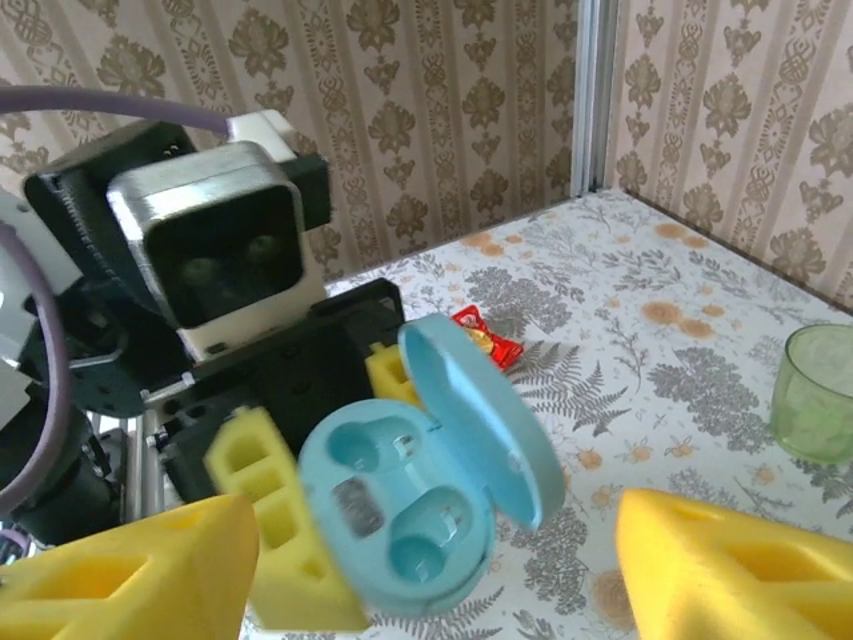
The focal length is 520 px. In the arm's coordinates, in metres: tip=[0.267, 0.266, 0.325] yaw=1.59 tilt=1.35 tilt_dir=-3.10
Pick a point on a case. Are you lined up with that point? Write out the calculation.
Case: at (400, 514)
Going straight down, the gripper lands at: (453, 601)
Gap right in the picture ≈ -0.012 m
Gap up in the picture ≈ 0.020 m
Picture right, in the arm's axes = (cos(yaw), sin(yaw)) = (cos(1.59), sin(1.59)) = (-0.019, 1.000)
Picture up, in the arm's axes = (-sin(yaw), cos(yaw)) = (-1.000, -0.019)
Move = gap right × picture right + gap up × picture up = -0.012 × (-0.019, 1.000) + 0.020 × (-1.000, -0.019) = (-0.020, -0.012) m
Goal = tip + move = (0.267, 0.266) + (-0.020, -0.012) = (0.247, 0.254) m
Length of the move = √((-0.020)² + (-0.012)²) = 0.023 m
Lined up (within 0.02 m)? 0.023 ≥ 0.02, so no
